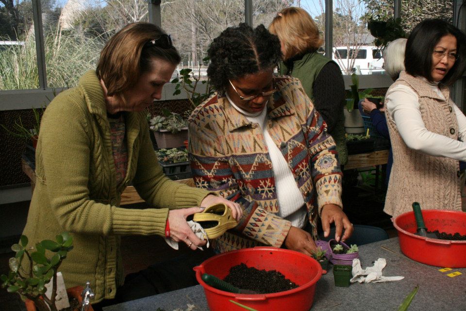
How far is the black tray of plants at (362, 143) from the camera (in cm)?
329.9
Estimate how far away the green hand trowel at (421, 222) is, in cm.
159.0
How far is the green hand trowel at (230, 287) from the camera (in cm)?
121.0
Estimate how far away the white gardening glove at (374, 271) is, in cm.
143.1
